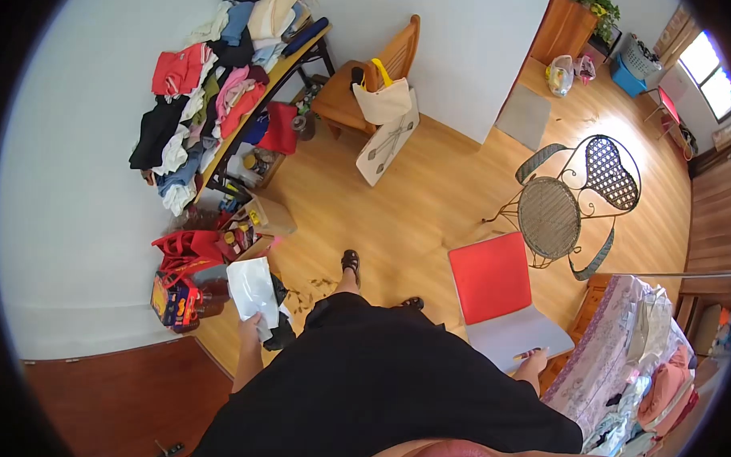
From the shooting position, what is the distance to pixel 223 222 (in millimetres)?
1595

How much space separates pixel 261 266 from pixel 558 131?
83.77 inches

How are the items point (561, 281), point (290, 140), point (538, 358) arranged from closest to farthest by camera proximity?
point (538, 358)
point (561, 281)
point (290, 140)

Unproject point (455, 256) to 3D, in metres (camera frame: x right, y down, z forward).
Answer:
(0.391, 0.125, 1.029)

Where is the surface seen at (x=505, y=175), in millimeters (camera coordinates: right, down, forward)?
(896, -341, 1376)

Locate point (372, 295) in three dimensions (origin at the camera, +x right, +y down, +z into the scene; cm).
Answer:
(3.8, 40.5, 147.0)

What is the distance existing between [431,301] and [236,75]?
1627mm

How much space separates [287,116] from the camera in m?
1.65

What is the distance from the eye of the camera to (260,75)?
984 millimetres

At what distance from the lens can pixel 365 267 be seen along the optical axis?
1.53 m

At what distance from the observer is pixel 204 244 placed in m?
1.28

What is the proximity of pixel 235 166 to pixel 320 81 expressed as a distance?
95.9 cm

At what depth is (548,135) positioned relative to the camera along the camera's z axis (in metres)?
1.40

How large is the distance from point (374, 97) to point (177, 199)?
3.351 ft

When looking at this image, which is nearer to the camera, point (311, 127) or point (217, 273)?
point (217, 273)

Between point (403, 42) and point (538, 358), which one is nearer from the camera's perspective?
point (538, 358)

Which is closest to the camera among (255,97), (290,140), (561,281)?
(255,97)

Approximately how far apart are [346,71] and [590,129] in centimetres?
207.7

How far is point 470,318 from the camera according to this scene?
37.69 inches

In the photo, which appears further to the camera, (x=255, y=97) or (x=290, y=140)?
(x=290, y=140)

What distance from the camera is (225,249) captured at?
1.43 m

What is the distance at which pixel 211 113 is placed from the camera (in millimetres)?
927

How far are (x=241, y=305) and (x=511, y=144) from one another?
1708 millimetres
